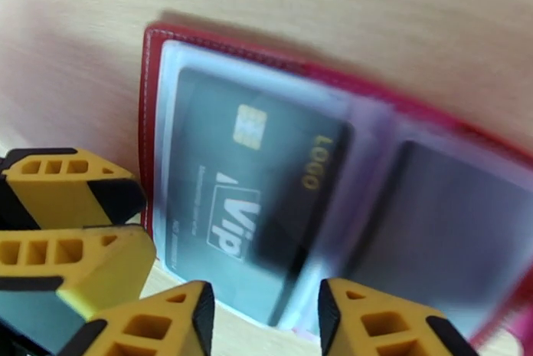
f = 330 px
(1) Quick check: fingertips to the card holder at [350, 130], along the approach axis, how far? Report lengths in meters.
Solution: 0.014 m
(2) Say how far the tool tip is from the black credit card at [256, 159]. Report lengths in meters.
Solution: 0.042 m
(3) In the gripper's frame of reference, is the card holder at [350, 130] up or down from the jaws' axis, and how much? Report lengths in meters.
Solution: up by 0.049 m
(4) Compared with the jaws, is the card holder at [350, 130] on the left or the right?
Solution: right
